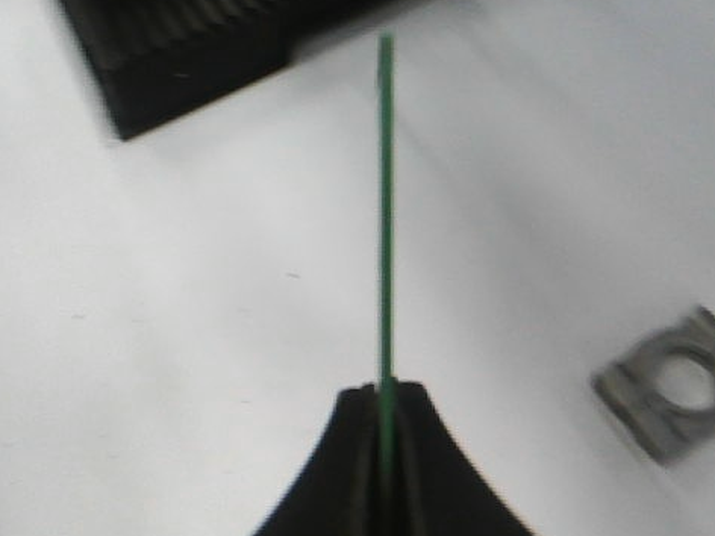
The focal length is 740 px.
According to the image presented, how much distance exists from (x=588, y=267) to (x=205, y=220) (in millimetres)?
170

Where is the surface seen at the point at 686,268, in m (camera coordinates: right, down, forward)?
(0.135, 0.000, 0.305)

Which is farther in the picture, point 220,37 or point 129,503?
point 220,37

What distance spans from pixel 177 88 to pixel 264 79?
4.5 centimetres

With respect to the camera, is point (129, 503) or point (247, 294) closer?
point (129, 503)

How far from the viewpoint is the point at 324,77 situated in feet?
1.244

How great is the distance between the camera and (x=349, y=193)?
1.119 ft

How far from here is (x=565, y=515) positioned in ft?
0.863

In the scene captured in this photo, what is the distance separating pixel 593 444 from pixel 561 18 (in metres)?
0.224

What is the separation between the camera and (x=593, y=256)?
0.312 meters

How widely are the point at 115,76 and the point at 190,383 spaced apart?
0.150 metres

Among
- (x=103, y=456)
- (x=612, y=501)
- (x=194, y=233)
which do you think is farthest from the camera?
(x=194, y=233)

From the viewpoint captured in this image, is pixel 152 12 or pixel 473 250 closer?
pixel 473 250

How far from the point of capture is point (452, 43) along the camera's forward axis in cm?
38.3

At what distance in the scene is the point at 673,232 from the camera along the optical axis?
0.315m

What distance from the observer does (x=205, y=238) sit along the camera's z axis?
1.102 ft

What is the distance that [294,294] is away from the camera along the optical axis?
0.317 m

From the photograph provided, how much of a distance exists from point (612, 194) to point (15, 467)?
0.877ft

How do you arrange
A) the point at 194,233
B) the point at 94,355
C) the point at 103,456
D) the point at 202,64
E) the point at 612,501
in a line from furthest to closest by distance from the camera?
the point at 202,64 → the point at 194,233 → the point at 94,355 → the point at 103,456 → the point at 612,501

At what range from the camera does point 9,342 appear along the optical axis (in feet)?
1.043

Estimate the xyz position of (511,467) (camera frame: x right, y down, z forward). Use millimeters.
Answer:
(56, 72, 273)

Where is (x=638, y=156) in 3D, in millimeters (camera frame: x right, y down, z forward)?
(127, -50, 336)

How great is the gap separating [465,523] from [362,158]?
0.285 meters
